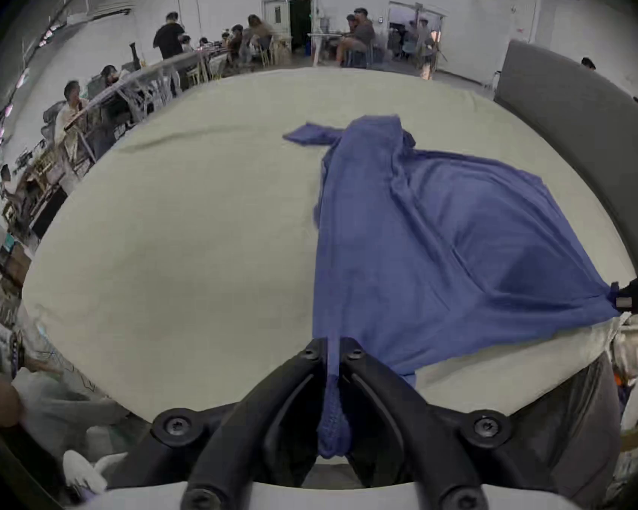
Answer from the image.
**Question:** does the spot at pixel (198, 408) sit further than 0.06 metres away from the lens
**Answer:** Yes

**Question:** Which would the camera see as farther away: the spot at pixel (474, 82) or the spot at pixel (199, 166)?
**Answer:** The spot at pixel (474, 82)

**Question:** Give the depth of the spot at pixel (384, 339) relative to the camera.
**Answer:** 0.162 metres

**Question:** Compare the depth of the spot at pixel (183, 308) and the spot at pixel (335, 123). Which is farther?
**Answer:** The spot at pixel (335, 123)

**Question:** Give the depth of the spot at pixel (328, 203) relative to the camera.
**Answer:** 0.236 metres

